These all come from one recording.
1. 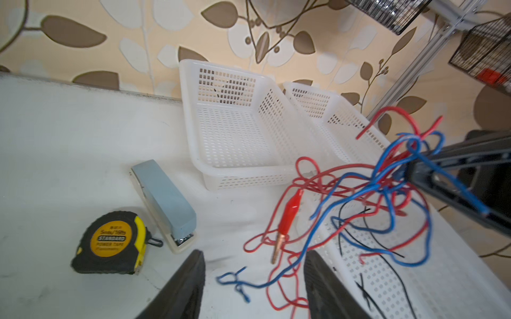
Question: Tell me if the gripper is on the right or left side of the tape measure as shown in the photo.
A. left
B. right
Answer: B

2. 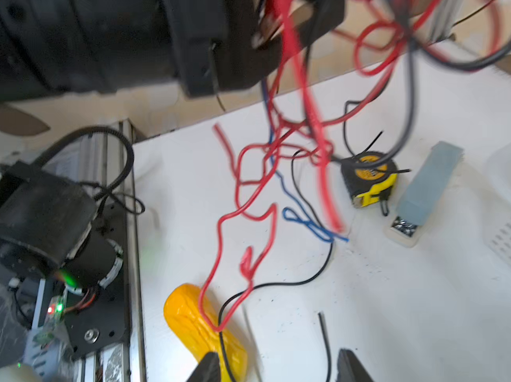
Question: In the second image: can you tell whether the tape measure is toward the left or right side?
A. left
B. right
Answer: B

